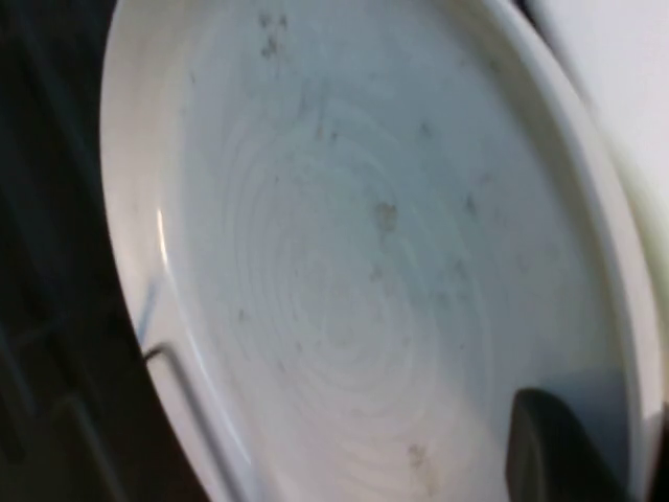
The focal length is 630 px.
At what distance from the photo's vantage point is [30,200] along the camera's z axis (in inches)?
11.29

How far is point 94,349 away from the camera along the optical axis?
0.921 feet

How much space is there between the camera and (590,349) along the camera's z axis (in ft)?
0.375

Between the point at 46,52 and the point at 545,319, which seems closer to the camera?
the point at 545,319

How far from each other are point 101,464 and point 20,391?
4.5 cm

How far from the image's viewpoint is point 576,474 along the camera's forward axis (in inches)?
3.31

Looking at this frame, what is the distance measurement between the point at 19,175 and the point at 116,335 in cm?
8.4

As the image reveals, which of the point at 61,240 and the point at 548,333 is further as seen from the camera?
the point at 61,240

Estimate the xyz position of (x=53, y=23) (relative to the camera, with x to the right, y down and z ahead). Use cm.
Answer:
(-13.5, -11.6, 31.5)

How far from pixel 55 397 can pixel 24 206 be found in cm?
8.6

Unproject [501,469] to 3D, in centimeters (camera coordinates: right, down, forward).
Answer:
(3.9, 4.7, 14.0)

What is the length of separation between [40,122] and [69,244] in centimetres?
6.0

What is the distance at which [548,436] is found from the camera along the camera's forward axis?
0.094 metres

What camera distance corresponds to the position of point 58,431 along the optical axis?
0.265 metres

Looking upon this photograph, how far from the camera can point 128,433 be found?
0.903 feet

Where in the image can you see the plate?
(346, 263)

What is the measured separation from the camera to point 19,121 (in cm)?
29.4
